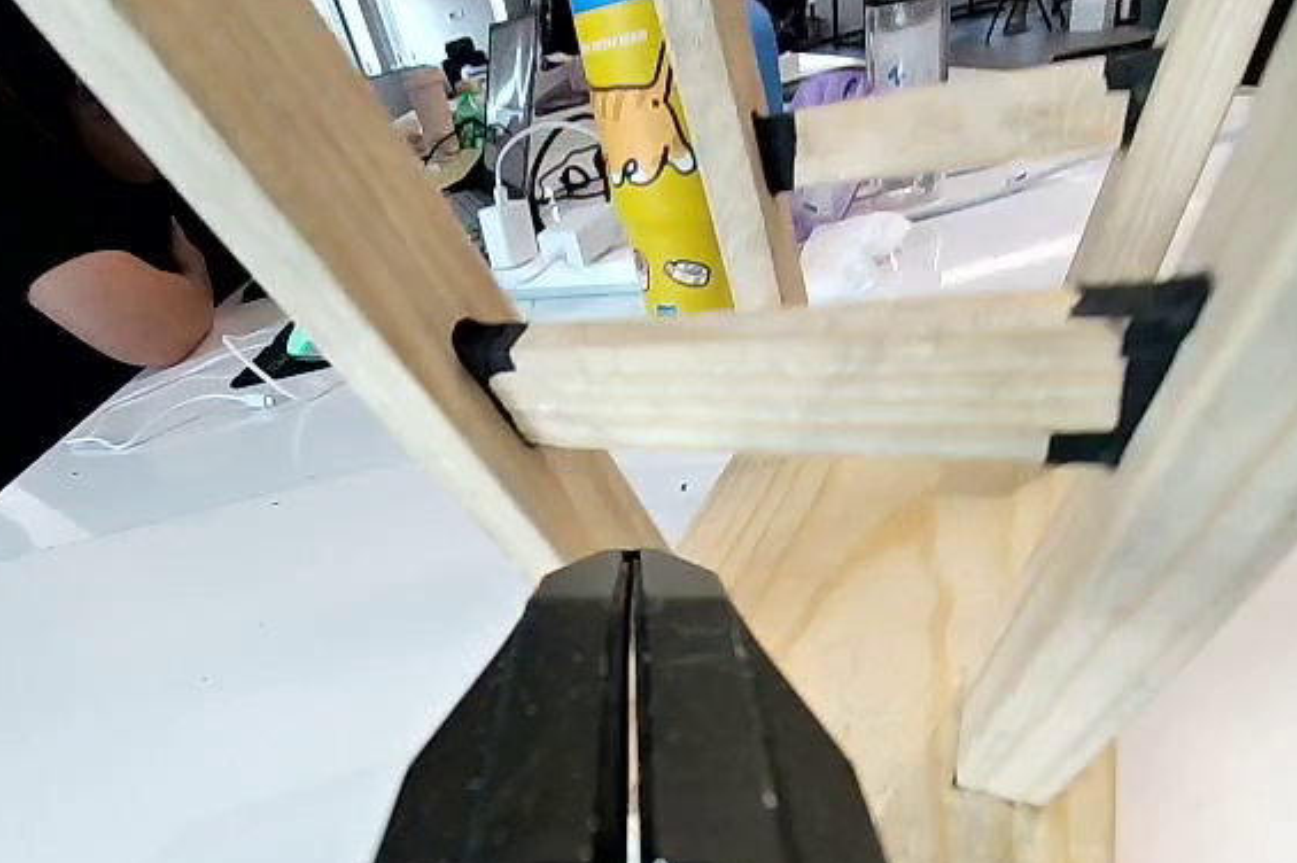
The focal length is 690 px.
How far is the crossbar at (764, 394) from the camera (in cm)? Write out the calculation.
Actual size ≈ 9.6 cm
Opposite edges: (503, 412), (1170, 368)
Apparent size = √((1170 − 503)² + (412 − 368)²) = 668 px
Depth = focal length × actual size / apparent size = 690 × 9.6 / 668 = 9.9 cm
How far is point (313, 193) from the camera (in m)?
0.100
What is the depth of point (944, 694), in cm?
18.3
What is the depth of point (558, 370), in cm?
11.4
